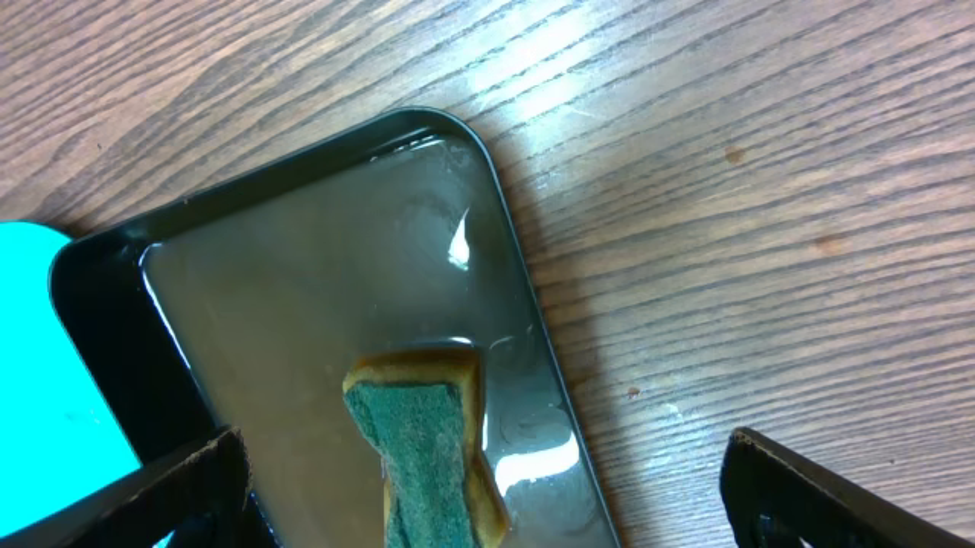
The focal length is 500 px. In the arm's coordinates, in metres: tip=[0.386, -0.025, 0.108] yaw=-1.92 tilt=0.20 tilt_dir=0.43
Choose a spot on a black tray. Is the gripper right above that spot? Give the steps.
Black tray: pixel (305, 289)
Where the gripper would land: (524, 281)
Error right in the image: about -0.096 m
Error up in the image: about -0.008 m
Image right, in the arm's axes = (cos(yaw), sin(yaw)) = (cos(-1.92), sin(-1.92)) = (-0.342, -0.940)
Image up, in the arm's axes = (-sin(yaw), cos(yaw)) = (0.940, -0.342)
Move = error right * image right + error up * image up = -0.096 * (-0.342, -0.940) + (-0.008) * (0.940, -0.342) = (0.025, 0.093) m
Target = tip + move = (0.386, -0.025) + (0.025, 0.093) = (0.411, 0.068) m
Distance to move = sqrt(0.025^2 + 0.093^2) = 0.096 m
Lined up (within 0.02 m)? 0.096 >= 0.02, so no
